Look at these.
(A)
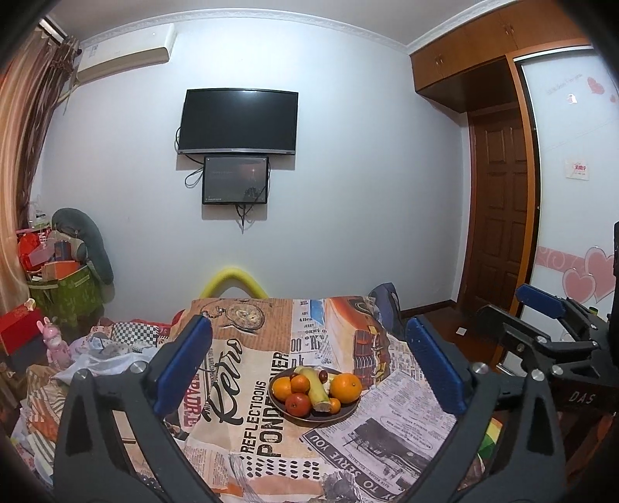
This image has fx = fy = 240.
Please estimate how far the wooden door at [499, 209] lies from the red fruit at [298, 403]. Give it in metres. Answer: 2.18 metres.
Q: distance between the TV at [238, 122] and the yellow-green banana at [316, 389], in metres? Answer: 1.41 metres.
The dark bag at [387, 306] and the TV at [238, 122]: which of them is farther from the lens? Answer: The dark bag.
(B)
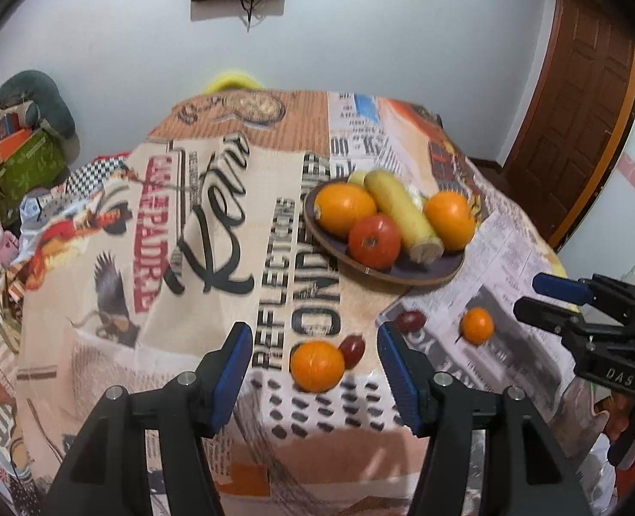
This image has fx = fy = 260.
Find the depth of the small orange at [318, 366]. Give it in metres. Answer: 0.16 metres.
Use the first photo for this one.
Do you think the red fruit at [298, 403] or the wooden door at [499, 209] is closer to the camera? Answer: The red fruit.
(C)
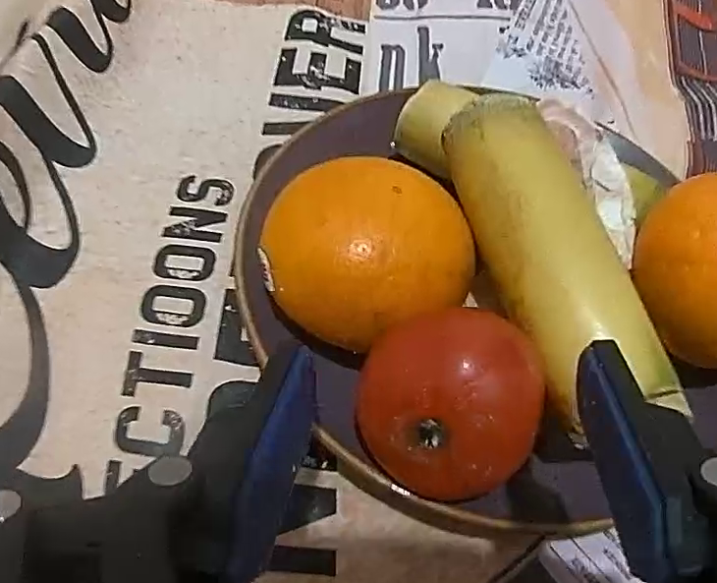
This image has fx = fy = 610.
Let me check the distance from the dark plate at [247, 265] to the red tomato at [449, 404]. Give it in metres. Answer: 0.09 metres.
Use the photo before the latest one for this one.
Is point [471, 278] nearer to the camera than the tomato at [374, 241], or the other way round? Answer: The tomato at [374, 241].
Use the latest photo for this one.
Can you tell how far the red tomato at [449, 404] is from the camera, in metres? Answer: 0.13 metres.
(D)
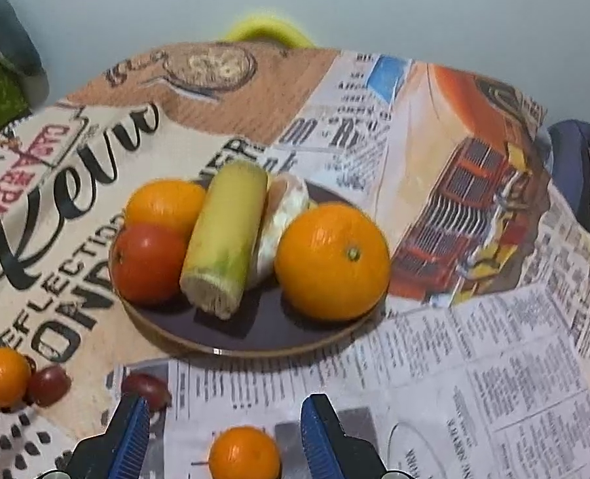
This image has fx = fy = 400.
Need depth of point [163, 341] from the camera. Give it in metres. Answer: 0.23 metres.
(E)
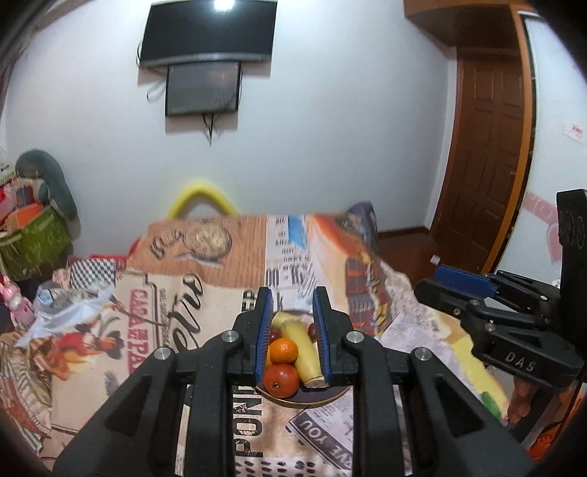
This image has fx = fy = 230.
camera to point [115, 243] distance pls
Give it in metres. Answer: 1.14 metres.
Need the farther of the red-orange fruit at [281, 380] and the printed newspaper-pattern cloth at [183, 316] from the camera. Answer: The printed newspaper-pattern cloth.
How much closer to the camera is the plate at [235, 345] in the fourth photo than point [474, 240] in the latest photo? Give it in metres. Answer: 1.34 metres.
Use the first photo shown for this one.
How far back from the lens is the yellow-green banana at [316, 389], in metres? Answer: 0.40 metres.
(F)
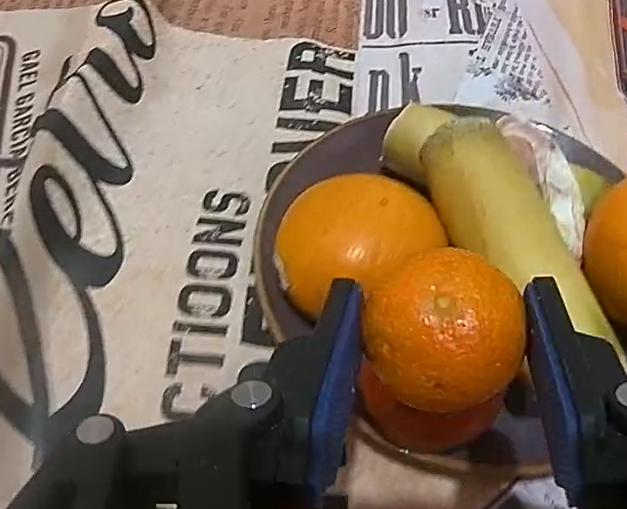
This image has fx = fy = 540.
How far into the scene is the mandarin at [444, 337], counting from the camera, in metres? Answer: 0.10 metres.
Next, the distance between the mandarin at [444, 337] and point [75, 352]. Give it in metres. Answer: 0.17 metres.
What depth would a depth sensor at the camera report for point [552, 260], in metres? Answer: 0.16 metres.
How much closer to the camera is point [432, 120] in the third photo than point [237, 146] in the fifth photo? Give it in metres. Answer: 0.97 metres.
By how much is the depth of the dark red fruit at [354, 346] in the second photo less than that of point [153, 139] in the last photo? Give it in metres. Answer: 0.09 metres.
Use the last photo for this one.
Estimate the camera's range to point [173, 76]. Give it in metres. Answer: 0.30 metres.
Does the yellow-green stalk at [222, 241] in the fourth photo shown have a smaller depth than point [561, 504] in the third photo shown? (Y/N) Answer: N.
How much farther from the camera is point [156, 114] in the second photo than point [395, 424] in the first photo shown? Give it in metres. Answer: 0.62 metres.
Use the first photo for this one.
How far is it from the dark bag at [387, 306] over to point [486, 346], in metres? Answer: 0.99 metres.
